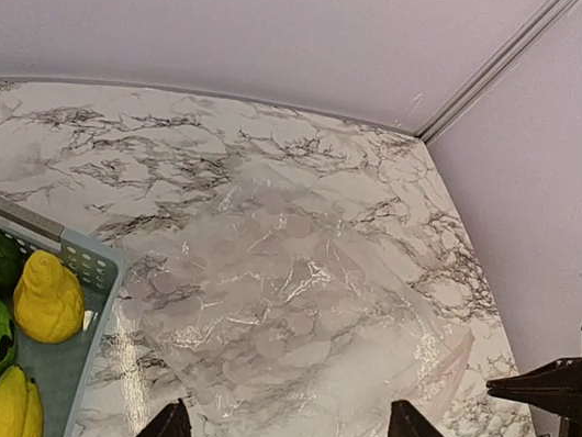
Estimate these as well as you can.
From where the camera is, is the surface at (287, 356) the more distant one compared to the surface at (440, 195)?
Nope.
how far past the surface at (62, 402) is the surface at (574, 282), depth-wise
10.6 inches.
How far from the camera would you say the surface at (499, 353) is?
22.7 inches.
